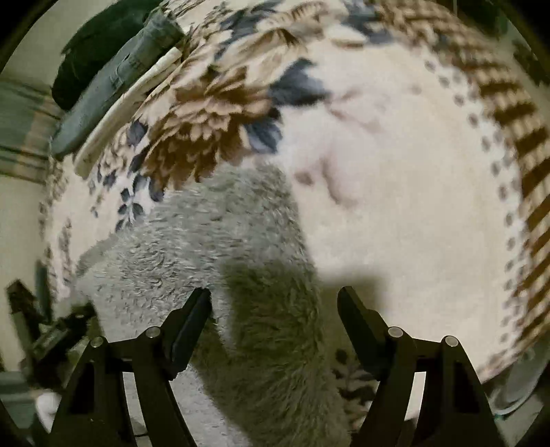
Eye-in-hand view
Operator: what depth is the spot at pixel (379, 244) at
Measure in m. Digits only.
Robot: 0.098
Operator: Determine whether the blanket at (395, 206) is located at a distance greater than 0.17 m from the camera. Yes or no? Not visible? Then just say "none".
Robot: No
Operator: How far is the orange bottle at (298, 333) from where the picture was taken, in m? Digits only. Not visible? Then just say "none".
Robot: none
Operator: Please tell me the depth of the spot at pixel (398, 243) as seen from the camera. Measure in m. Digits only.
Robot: 0.095
